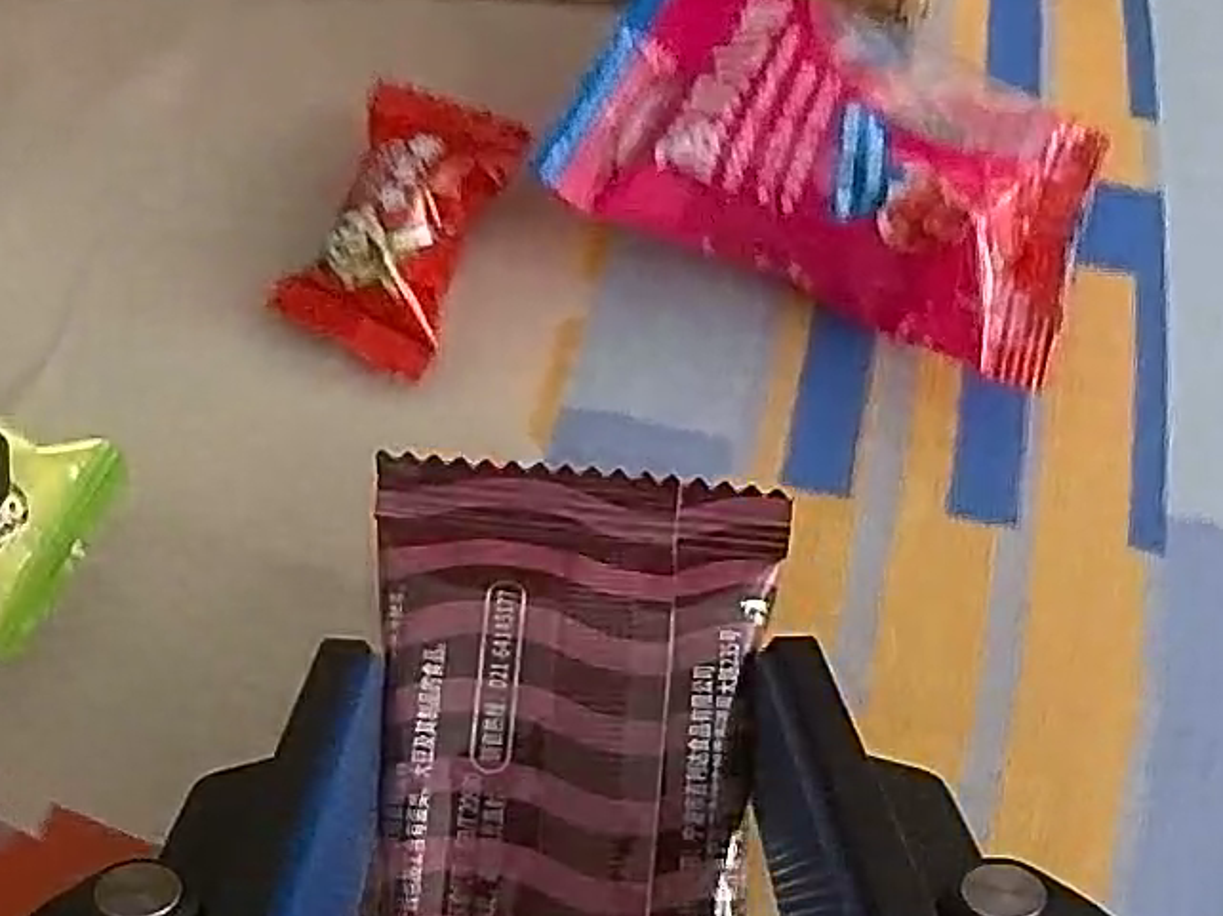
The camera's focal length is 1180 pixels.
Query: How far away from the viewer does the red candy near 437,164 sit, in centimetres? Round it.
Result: From the viewpoint of this photo, the red candy near 437,164 is 17 centimetres away.
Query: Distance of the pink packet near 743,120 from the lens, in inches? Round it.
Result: From where the picture was taken, the pink packet near 743,120 is about 6 inches away.
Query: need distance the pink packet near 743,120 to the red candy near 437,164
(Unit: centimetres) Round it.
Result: The pink packet near 743,120 and the red candy near 437,164 are 5 centimetres apart.
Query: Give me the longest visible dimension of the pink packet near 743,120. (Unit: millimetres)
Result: Judging from the image, the pink packet near 743,120 is about 72 millimetres long.
